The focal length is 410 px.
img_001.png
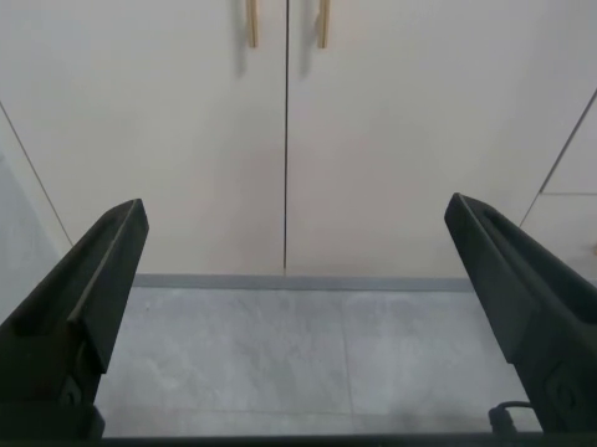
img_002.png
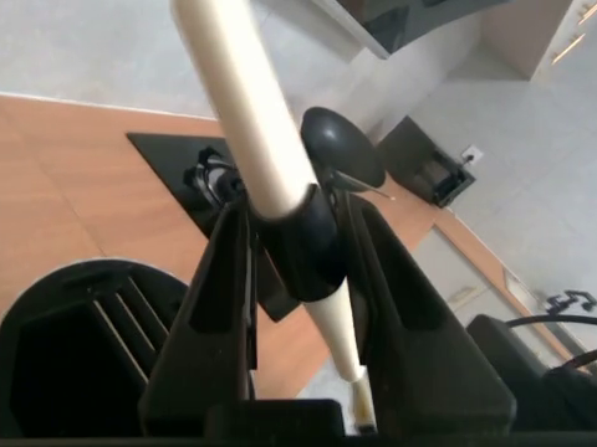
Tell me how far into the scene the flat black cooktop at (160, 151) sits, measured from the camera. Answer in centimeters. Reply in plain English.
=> The camera is 74.6 cm from the flat black cooktop at (160, 151).
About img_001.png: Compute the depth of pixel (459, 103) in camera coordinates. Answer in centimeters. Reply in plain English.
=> Approximately 59.1 cm.
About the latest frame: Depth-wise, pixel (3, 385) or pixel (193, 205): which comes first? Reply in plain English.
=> pixel (3, 385)
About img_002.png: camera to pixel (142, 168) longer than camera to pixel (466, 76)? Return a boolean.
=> False
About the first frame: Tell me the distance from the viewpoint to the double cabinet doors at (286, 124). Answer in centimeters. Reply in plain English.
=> About 60.5 cm.
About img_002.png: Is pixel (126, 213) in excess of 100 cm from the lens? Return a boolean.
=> False
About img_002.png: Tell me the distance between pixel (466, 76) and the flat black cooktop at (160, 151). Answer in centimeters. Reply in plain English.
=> It's about 162.2 cm.
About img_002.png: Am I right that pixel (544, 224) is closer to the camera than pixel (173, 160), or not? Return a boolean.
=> False
